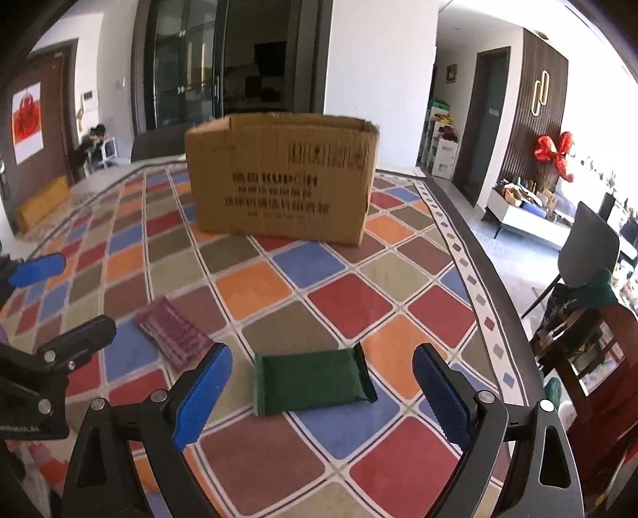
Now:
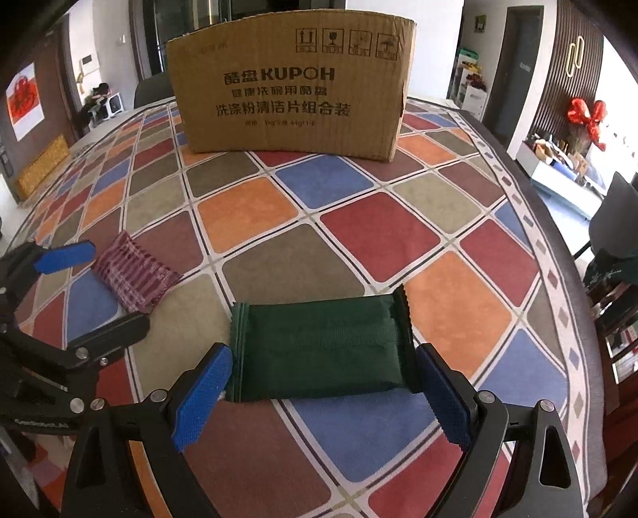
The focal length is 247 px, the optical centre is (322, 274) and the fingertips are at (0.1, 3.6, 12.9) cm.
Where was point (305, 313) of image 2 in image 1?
[301, 360]
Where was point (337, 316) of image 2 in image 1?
[321, 361]
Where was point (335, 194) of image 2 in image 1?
[317, 277]
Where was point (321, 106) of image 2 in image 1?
[307, 205]
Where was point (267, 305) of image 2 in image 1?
[275, 356]
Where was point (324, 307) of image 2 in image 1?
[312, 356]
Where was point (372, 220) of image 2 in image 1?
[344, 296]
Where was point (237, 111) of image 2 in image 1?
[242, 204]
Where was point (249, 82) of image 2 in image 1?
[252, 182]
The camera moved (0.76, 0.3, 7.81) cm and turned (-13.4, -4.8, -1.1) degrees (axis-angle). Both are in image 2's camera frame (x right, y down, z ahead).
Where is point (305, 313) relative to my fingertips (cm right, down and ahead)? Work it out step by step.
Same point in image 1: (301, 360)
Lens distortion: small
Corrected for the turn = (301, 360) rotated by (13.4, 4.8, 1.1) degrees = (321, 299)
Parallax in x = 321 - 305 = 16 px
Pixels from centre = 321 - 322 = -1 px
Depth = (focal length × move right - pixels from centre × move ahead) / parallax = (247 × 0.76 - (-1) × 7.81) / 16 = (187.72 - (-7.81)) / 16 = 195.53 / 16 = 12.2 cm
Right of the camera = (x - centre x) × depth / focal length = (305 - 322) × 12.2 / 247 = -0.8 cm
Down from the camera = (y - centre y) × depth / focal length = (313 - 274) × 12.2 / 247 = 1.9 cm
From the fingertips = (right, down, depth) - fingertips = (-0.8, 1.9, 12.2) - (0.1, 3.6, 12.9) = (-0.9, -1.7, -0.7) cm
Is that point where the fingertips would close? no
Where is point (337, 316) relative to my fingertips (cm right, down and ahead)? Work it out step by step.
Same point in image 1: (321, 361)
Lens distortion: too large to triangulate
Estimated depth ≈ 11.9 cm
Right of the camera = (x - centre x) × depth / focal length = (337 - 322) × 11.9 / 247 = 0.7 cm
Down from the camera = (y - centre y) × depth / focal length = (316 - 274) × 11.9 / 247 = 2.0 cm
From the fingertips = (right, down, depth) - fingertips = (0.7, 2.0, 11.9) - (0.1, 3.6, 12.9) = (0.6, -1.6, -1.0) cm
Is that point where the fingertips would close? maybe
